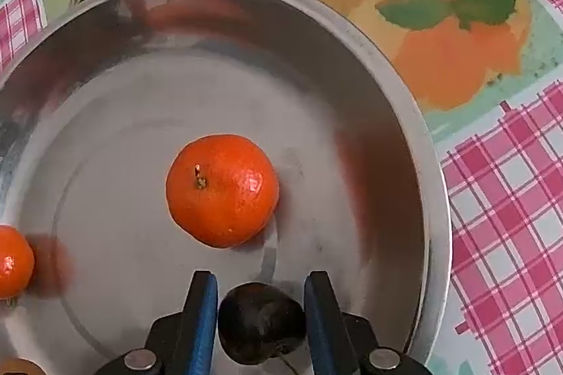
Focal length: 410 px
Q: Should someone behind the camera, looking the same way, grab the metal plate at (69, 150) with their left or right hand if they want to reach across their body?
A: right
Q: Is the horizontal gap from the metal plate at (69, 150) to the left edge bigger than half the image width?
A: no
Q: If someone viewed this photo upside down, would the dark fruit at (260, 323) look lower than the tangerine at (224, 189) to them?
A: no
